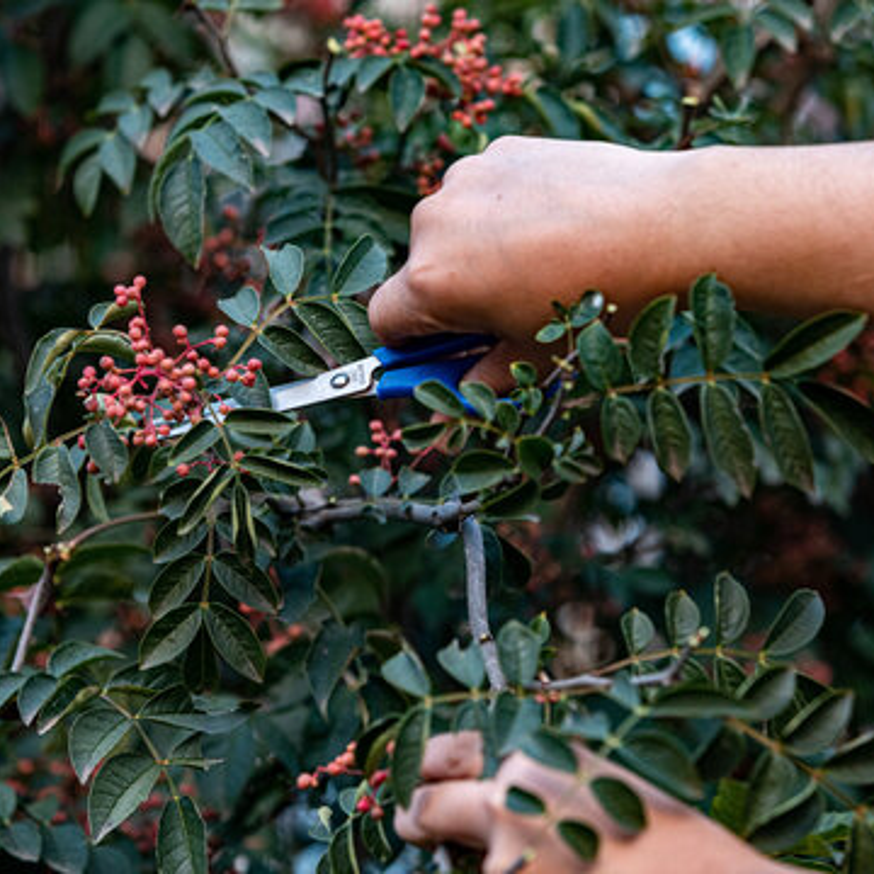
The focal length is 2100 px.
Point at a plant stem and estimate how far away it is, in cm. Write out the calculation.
Location: (479, 598)
Edge pixels: (467, 515), (494, 693)
Size in the image = √((494 - 467)² + (693 - 515)²) = 180 px
Real size ≈ 5.8 cm
Distance from the camera = focal length · real size / size in the image = 2100 · 5.8 / 180 = 67.7 cm
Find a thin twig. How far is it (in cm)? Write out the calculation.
Location: (365, 508)
Edge pixels: (268, 503), (477, 511)
Size in the image = √((477 - 268)² + (511 - 503)²) = 209 px
Real size ≈ 7.4 cm
Distance from the camera = focal length · real size / size in the image = 2100 · 7.4 / 209 = 74.4 cm
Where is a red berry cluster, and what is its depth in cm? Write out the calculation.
Location: (161, 377)
Edge pixels: (78, 384), (260, 367)
Size in the image = √((260 - 78)² + (384 - 367)²) = 183 px
Real size ≈ 6.0 cm
Distance from the camera = focal length · real size / size in the image = 2100 · 6.0 / 183 = 68.9 cm
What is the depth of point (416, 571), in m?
0.966
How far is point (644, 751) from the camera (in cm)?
59.4
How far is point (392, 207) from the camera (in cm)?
85.6
